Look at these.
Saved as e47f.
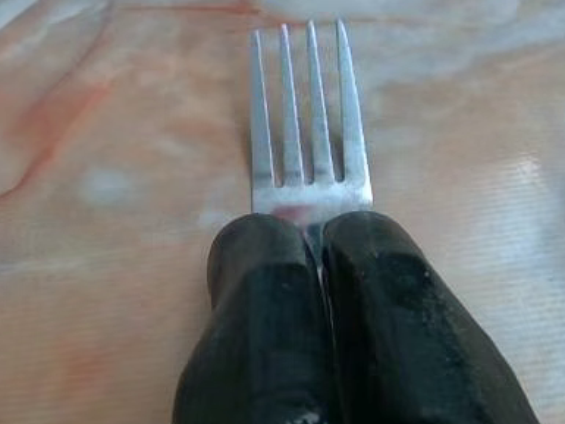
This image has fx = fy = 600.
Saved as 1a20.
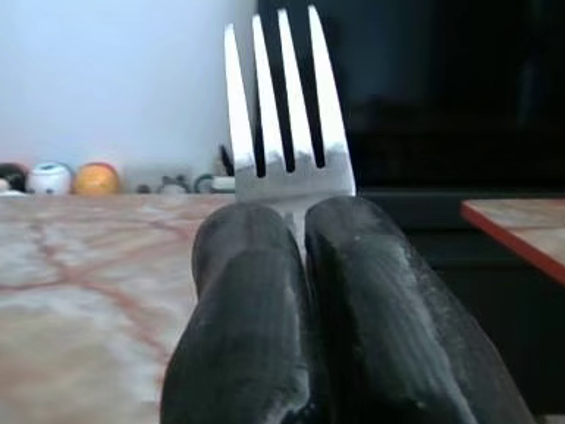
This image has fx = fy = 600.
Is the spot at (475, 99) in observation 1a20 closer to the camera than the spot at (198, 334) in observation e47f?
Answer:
No
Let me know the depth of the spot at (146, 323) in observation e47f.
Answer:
About 8.5 cm
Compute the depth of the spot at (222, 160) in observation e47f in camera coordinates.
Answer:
About 10.4 cm
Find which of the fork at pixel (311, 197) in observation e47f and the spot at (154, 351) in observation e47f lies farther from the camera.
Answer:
The fork at pixel (311, 197) in observation e47f
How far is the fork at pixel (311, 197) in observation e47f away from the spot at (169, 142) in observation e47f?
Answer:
About 2.9 cm
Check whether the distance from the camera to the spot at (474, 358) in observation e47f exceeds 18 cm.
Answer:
No
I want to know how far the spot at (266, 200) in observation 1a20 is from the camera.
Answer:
About 10.8 cm
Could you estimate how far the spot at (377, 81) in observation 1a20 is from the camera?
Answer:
About 95.5 cm
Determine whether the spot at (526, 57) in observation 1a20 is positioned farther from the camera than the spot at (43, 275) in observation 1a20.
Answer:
Yes
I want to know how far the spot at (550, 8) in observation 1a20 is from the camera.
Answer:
About 96.1 cm
